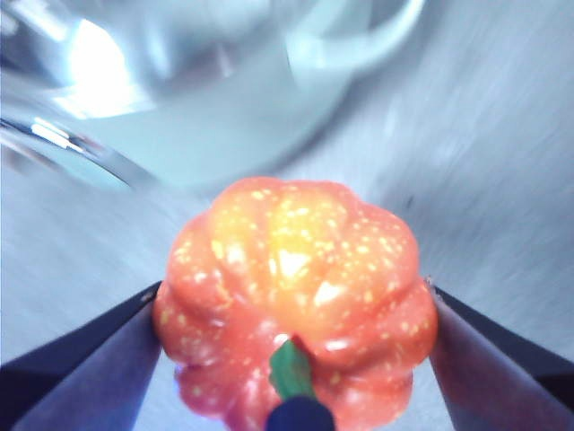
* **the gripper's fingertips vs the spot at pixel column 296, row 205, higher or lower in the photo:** lower
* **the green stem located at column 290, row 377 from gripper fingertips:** 0.049 m
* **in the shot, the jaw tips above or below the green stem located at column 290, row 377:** above
